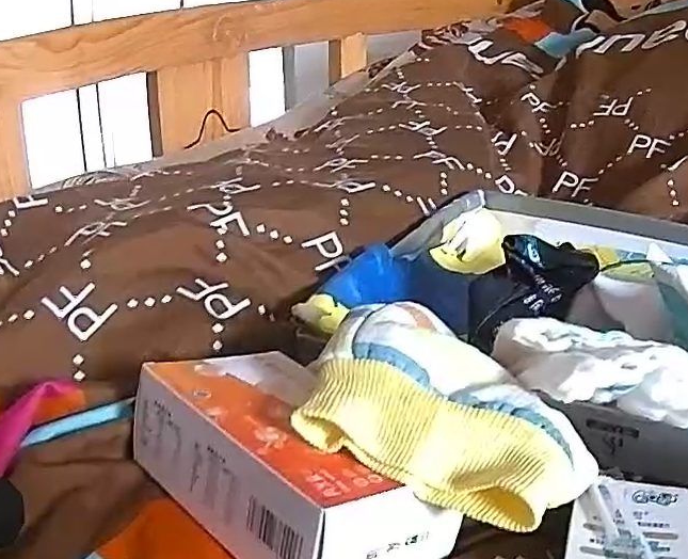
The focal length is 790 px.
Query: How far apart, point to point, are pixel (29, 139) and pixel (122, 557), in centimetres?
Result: 45.1
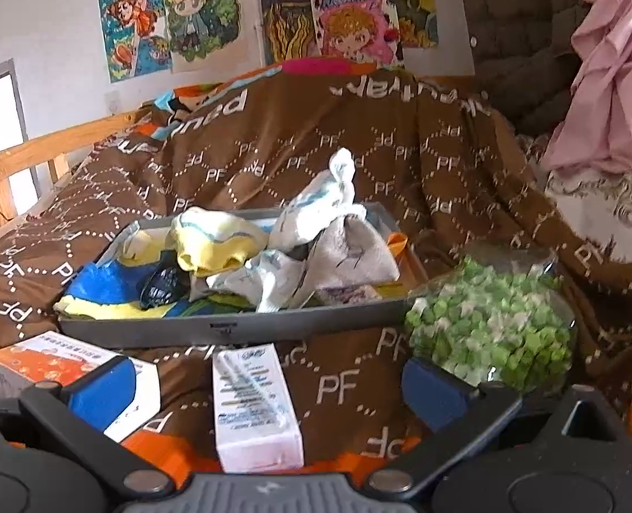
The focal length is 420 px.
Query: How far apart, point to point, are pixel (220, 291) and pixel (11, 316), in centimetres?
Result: 21.9
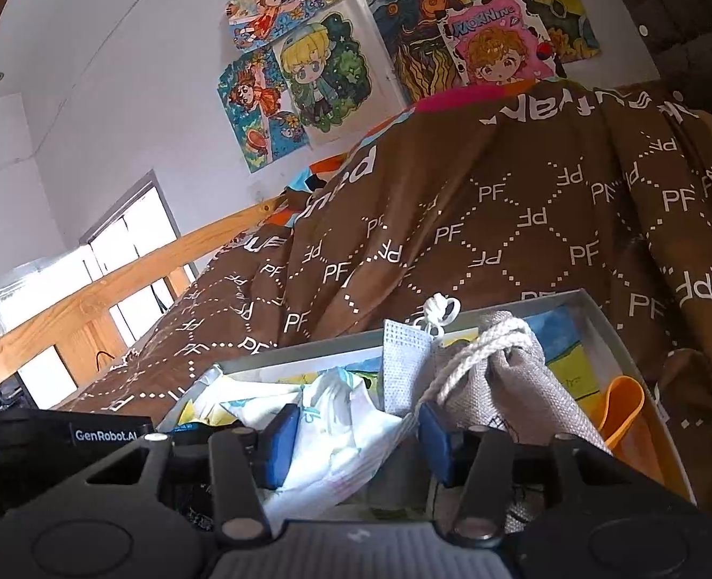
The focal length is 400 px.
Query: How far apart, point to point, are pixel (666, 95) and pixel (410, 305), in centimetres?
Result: 57.7
